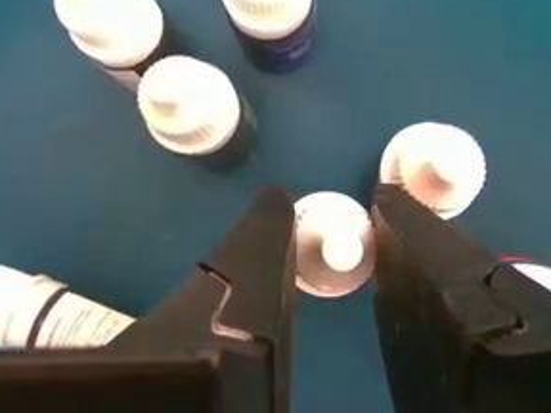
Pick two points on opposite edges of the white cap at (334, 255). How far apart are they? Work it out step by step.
Actual span ≈ 1.8 cm
Edge pixels: (332, 191), (336, 294)
Apparent span = √((336 - 332)² + (294 - 191)²) = 103 px
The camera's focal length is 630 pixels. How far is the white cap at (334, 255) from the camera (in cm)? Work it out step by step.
Depth = focal length · actual span / apparent span = 630 · 1.8 / 103 = 11.0 cm
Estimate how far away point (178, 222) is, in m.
0.147
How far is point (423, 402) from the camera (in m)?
0.075
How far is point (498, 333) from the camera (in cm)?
6.0
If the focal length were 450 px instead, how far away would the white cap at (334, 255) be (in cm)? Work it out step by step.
Depth = focal length · actual span / apparent span = 450 · 1.8 / 103 = 7.9 cm
